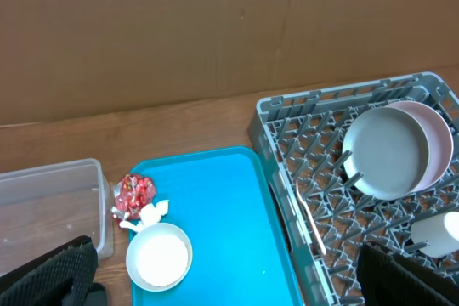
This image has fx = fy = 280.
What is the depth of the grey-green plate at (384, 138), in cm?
55.4
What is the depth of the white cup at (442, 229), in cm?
49.5
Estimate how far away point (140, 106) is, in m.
0.721
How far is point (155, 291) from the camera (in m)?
0.482
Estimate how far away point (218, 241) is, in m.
0.563
